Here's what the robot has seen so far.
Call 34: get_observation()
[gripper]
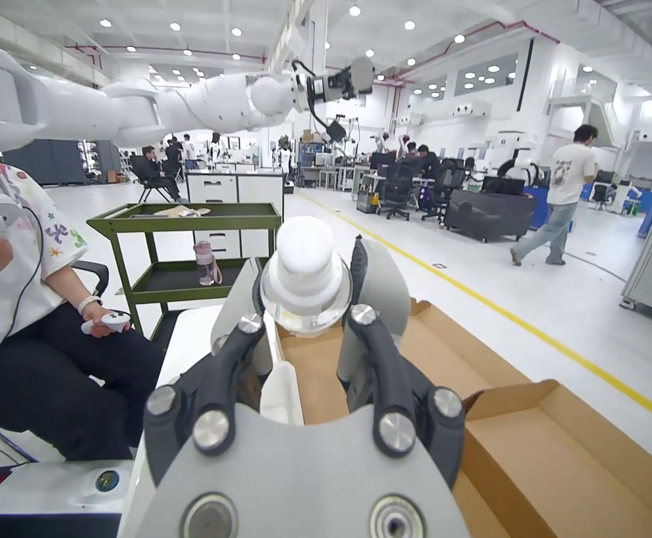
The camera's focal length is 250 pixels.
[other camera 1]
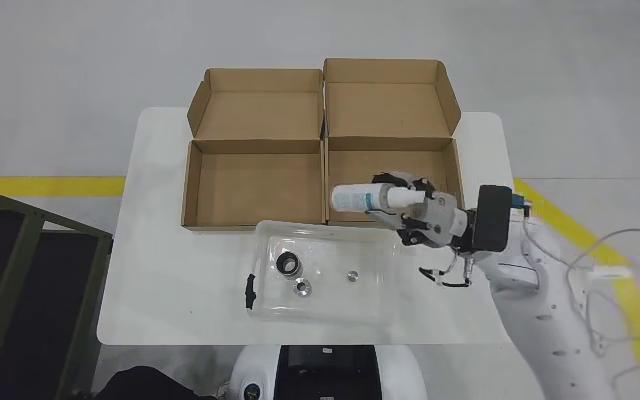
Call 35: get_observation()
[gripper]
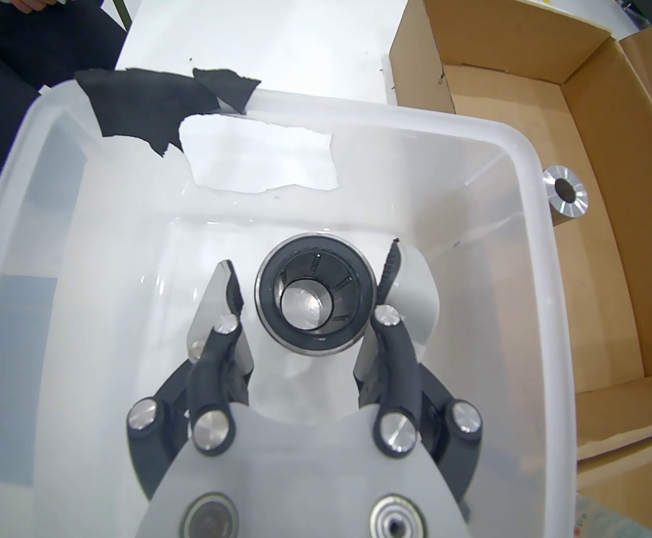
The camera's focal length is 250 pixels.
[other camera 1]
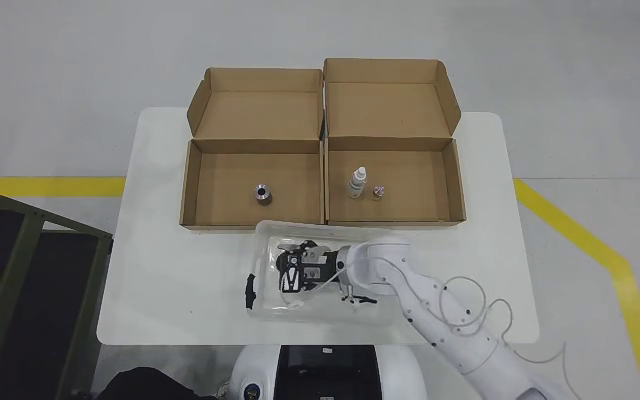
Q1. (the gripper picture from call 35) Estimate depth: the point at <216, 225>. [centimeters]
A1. It's roughly 17 cm from the lens.

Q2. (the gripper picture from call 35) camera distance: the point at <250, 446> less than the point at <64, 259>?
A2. yes

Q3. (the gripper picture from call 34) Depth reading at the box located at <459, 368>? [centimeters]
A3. About 51 cm.

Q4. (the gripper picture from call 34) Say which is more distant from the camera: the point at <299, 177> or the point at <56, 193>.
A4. The point at <299, 177>, it's more distant.

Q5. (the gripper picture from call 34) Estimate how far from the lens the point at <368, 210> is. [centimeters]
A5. About 446 cm from the camera.

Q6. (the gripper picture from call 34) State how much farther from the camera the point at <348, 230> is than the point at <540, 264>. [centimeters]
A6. Roughly 88 cm.

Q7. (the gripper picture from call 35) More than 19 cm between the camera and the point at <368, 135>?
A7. no

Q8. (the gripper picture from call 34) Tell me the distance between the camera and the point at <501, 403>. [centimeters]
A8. Depth: 39 cm.

